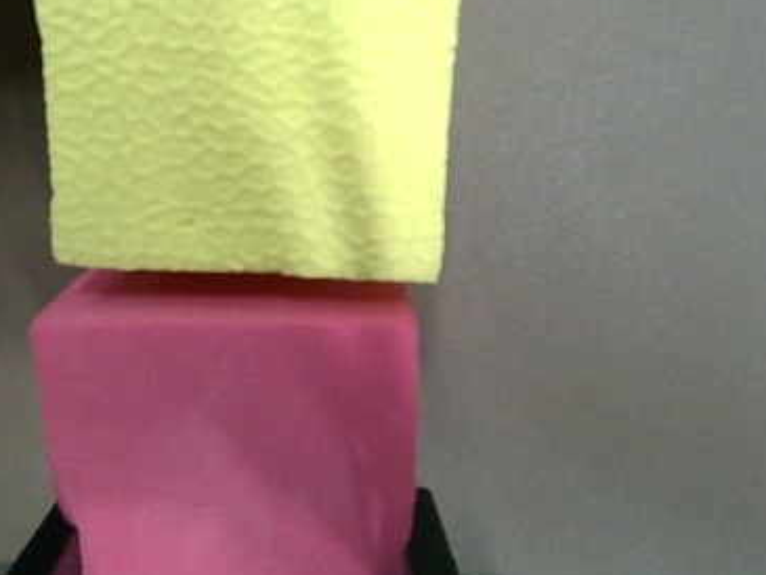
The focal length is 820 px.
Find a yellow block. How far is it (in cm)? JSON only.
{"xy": [248, 3], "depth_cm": 11.2}
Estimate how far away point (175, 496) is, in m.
0.132
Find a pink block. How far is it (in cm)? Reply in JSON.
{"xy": [231, 414], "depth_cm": 12.7}
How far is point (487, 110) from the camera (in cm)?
17.3
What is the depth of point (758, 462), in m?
0.191
